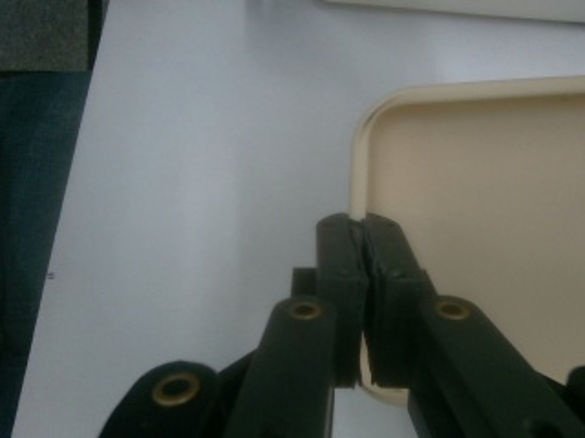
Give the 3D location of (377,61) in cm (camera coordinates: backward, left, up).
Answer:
(-24.6, -5.4, 9.9)

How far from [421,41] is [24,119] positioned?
0.258m

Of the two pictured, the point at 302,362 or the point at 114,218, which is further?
the point at 114,218

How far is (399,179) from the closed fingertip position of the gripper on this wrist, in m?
0.055

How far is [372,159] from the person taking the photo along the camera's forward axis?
155 millimetres

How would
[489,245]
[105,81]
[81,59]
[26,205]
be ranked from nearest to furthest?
[489,245]
[105,81]
[26,205]
[81,59]

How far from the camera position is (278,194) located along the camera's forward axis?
0.659 feet

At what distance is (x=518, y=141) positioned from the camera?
0.491 ft

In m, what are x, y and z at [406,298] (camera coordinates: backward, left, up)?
(-0.077, -0.022, -0.016)

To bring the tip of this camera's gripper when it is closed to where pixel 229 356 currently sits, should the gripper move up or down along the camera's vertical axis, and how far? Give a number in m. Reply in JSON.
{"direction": "down", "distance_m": 0.051}

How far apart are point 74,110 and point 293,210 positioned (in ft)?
0.561

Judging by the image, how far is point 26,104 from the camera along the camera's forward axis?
262 mm

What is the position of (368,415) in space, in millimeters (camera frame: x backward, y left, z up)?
(-159, -31, -80)

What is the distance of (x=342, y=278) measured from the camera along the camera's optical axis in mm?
81

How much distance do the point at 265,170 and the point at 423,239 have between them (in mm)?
91

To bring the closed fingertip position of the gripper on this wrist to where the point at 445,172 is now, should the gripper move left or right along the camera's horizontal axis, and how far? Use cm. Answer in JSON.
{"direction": "right", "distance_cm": 4.4}

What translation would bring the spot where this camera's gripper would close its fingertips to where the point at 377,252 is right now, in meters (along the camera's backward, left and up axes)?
(0.023, -0.003, -0.001)

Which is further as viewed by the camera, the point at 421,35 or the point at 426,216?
the point at 421,35

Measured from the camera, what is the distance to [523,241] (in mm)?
147

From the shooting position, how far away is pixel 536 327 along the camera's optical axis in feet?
0.464

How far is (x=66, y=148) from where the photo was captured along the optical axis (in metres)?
0.258

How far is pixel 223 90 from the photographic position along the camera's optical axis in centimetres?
22.6

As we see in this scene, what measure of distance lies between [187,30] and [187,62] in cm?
2.7

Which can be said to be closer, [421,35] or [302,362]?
[302,362]

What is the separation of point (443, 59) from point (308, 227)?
0.152 meters

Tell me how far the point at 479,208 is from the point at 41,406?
7.19 inches

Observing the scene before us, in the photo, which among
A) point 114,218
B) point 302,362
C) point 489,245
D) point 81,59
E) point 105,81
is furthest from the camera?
point 81,59
